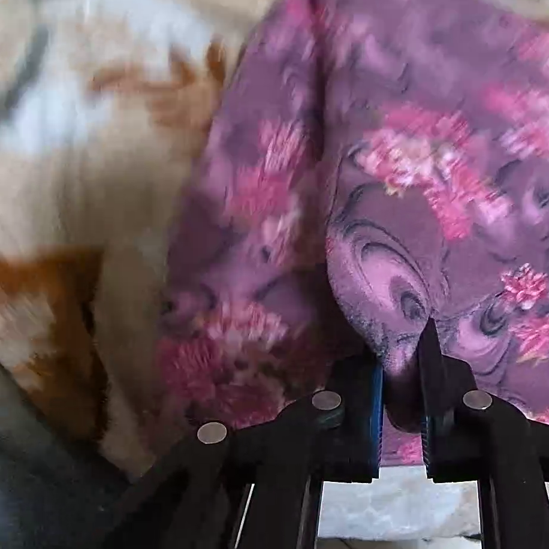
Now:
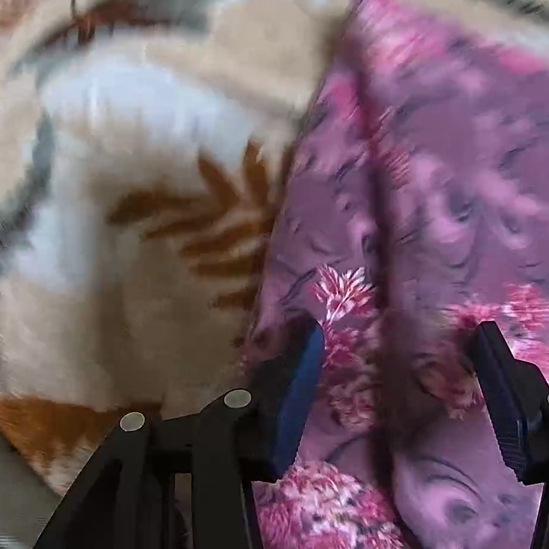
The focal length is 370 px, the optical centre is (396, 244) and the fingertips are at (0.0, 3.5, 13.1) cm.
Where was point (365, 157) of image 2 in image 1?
[311, 49]
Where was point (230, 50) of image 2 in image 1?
out of view
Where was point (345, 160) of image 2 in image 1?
[293, 50]
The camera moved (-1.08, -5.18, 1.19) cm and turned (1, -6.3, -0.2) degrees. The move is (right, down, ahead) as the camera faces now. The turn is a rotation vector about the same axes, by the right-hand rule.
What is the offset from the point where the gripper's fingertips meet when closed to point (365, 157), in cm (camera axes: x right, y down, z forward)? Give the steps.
Match in image 1: (311, 49)
Lens distortion: too large to triangulate
Depth ≈ 14.2 cm
Right of the camera = (x − centre x) × depth / focal length = (365 − 396) × 14.2 / 370 = -1.2 cm
Down from the camera = (y − centre y) × depth / focal length = (157 − 244) × 14.2 / 370 = -3.3 cm
Offset = (right, down, depth) − fingertips = (-1.2, -3.3, 14.2) − (0.0, 3.5, 13.1) = (-1.2, -6.8, 1.1) cm
If I closed now, would that point be between the fingertips? no
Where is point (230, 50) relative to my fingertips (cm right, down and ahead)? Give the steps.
Match in image 1: out of view, so can't triangulate
Depth ≈ 15.5 cm
Right of the camera ≈ -8.4 cm
Down from the camera ≈ -9.8 cm
Offset = (right, down, depth) − fingertips = (-8.4, -9.8, 15.5) − (0.0, 3.5, 13.1) = (-8.4, -13.3, 2.4) cm
If I closed now, would that point be between the fingertips? no
